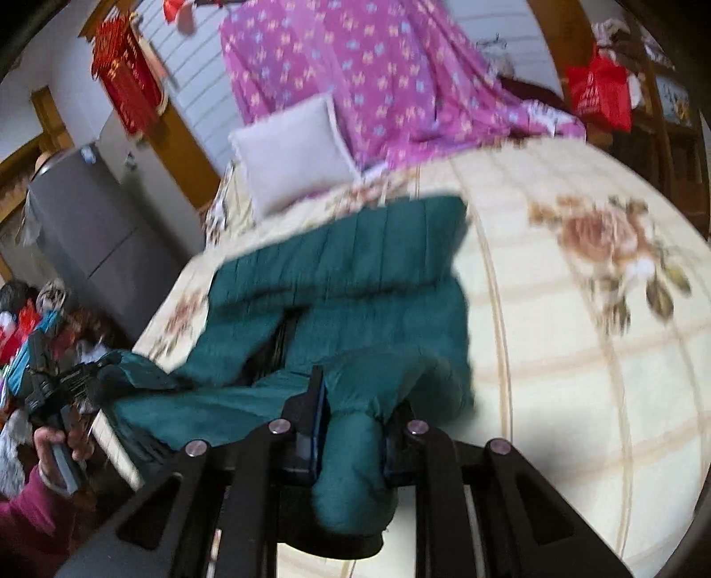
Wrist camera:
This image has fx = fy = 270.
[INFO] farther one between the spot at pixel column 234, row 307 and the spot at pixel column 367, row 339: The spot at pixel column 234, row 307.
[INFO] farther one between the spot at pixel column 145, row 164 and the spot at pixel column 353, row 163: The spot at pixel column 145, row 164.
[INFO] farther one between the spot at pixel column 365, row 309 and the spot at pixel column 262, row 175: The spot at pixel column 262, row 175.
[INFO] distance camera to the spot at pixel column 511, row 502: 4.3 centimetres.
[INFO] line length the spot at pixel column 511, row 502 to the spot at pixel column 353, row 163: 96.8 centimetres.
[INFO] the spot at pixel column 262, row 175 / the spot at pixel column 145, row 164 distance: 120.4 centimetres.
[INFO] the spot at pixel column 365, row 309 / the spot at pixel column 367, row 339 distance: 4.9 centimetres.
